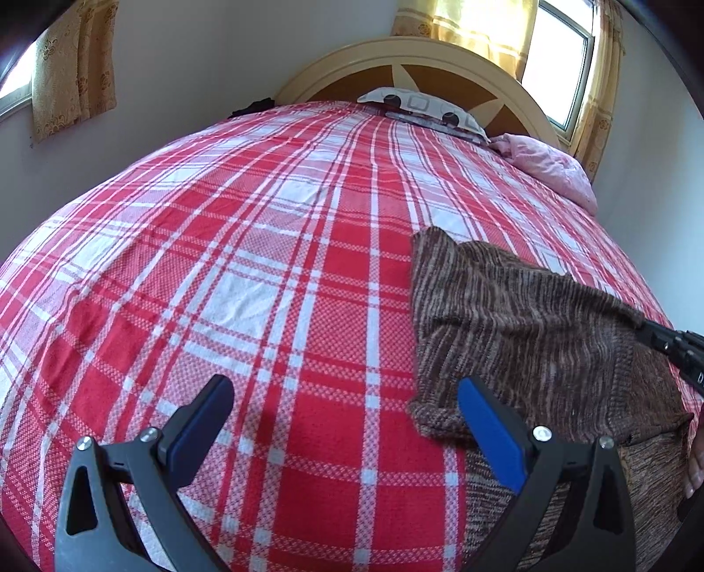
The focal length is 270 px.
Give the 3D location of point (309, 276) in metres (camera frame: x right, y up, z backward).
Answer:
(-0.024, 0.016, -0.186)

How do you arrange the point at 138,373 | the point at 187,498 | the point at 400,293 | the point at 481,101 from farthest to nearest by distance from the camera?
the point at 481,101
the point at 400,293
the point at 138,373
the point at 187,498

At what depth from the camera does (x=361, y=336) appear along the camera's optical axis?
0.516ft

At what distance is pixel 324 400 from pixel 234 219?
6.94 inches

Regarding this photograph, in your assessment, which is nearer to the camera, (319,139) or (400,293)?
(400,293)

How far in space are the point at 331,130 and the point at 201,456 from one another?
69.0cm

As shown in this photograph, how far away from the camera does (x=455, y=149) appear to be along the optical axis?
2.406ft

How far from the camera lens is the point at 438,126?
1003 millimetres

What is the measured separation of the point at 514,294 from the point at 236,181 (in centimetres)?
30.8

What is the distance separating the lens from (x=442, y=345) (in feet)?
0.468

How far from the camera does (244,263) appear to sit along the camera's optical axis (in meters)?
0.184

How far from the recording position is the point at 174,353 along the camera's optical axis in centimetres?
12.3

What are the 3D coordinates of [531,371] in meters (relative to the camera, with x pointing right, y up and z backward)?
(0.124, -0.047, -0.142)

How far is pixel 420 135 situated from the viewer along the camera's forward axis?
77.5cm

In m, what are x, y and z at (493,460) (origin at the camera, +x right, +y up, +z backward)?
(0.049, -0.053, -0.068)

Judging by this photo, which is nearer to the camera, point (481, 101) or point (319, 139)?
point (319, 139)

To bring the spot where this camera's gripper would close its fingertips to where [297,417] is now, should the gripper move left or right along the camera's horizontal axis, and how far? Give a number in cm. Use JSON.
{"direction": "left", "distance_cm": 2.2}

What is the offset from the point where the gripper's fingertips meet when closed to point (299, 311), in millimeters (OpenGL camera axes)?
(-27, 27, -33)

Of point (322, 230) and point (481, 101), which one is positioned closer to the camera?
point (322, 230)

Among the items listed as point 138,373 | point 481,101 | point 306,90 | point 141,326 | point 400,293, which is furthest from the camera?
point 306,90

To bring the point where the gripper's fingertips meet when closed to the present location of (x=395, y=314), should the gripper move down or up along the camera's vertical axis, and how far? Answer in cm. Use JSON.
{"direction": "up", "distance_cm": 2.5}

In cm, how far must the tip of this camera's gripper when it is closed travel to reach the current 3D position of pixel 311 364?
1.9

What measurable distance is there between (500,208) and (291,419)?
439 mm

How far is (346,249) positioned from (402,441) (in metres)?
0.149

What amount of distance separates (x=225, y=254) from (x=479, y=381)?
18.3 centimetres

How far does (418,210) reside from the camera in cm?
28.0

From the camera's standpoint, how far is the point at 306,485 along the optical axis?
94 millimetres
